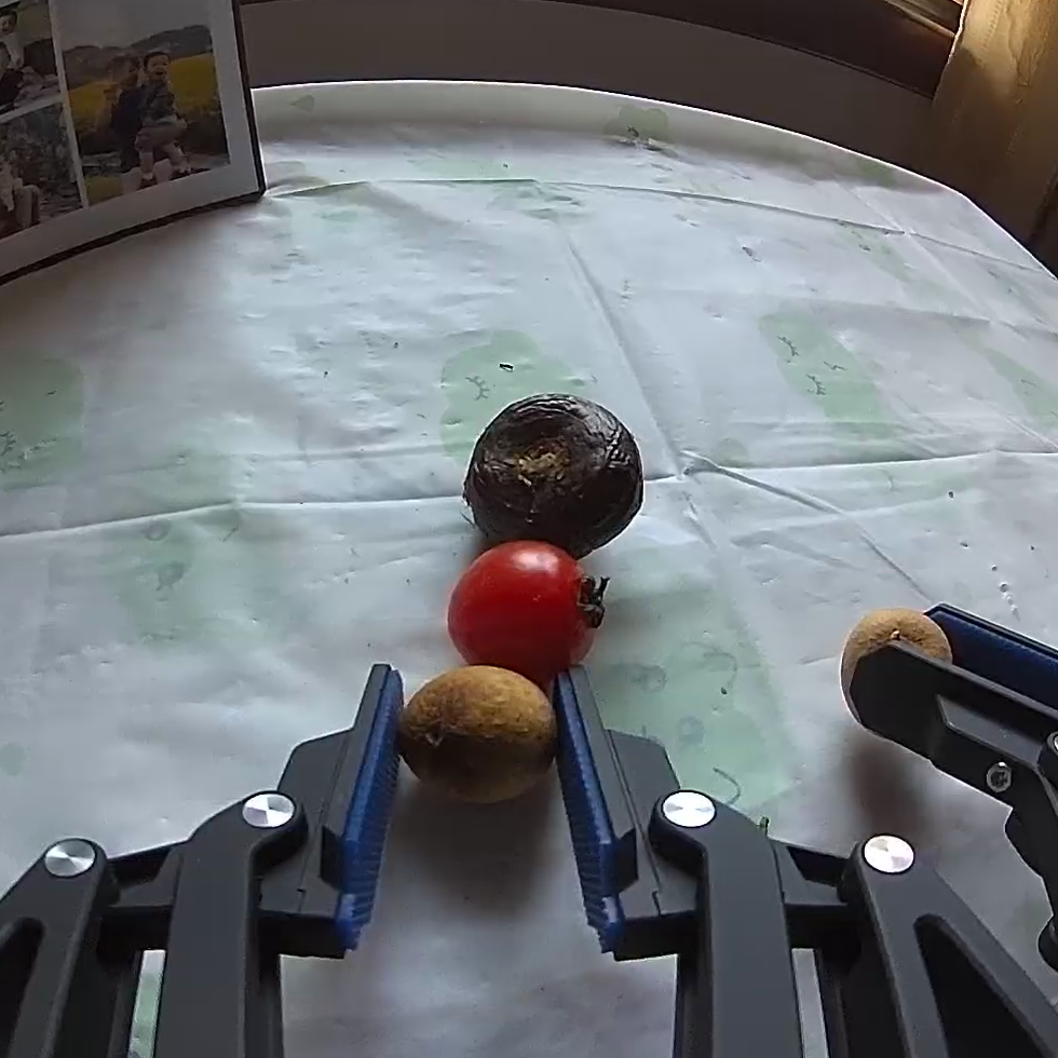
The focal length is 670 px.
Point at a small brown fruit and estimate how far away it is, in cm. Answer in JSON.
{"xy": [477, 747], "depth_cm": 10.5}
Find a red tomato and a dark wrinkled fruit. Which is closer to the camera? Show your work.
Red tomato: at (520, 614), depth ≈ 12.1 cm
Dark wrinkled fruit: at (552, 476), depth ≈ 14.1 cm
Compare the depths: 12.1 < 14.1
Answer: red tomato
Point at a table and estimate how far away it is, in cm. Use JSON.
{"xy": [802, 333], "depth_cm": 23.3}
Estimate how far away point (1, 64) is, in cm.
17.5
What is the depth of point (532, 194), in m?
0.28
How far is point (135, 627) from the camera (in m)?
0.14
